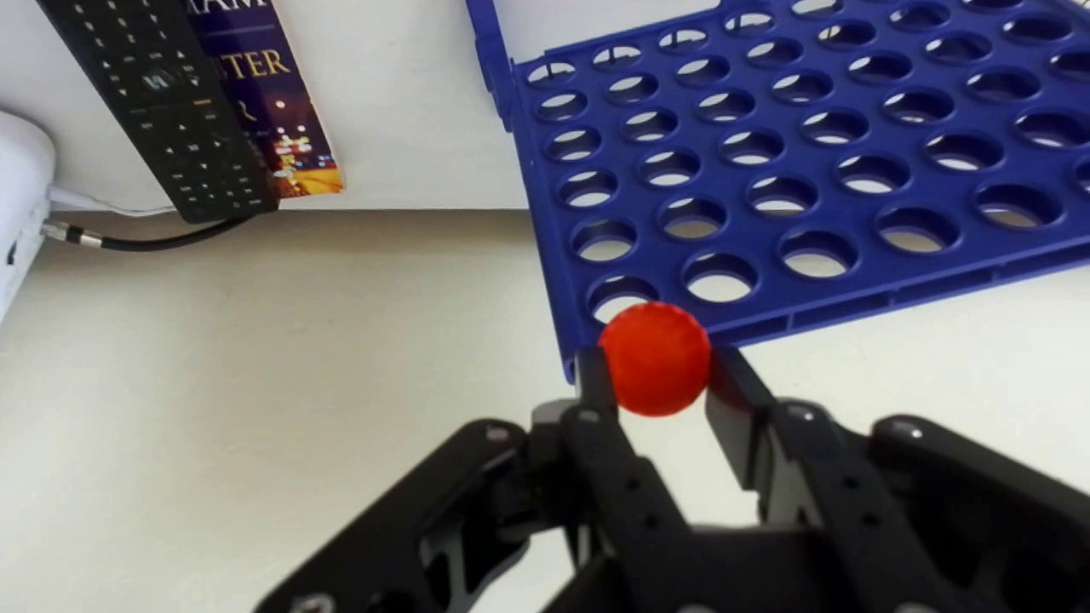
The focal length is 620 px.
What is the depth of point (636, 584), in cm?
7.5
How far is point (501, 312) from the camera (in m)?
0.445
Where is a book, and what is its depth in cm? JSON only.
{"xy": [273, 102], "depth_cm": 33.6}
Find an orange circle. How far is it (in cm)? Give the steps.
Position in the image: (655, 358)
Opposite edges: (642, 303), (675, 413)
Span in pixels = √((675 - 642)² + (413 - 303)²) = 115 px
Real span ≈ 3.1 cm
Depth = focal length × real span / span in pixels = 620 × 3.1 / 115 = 16.7 cm
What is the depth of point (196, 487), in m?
0.353
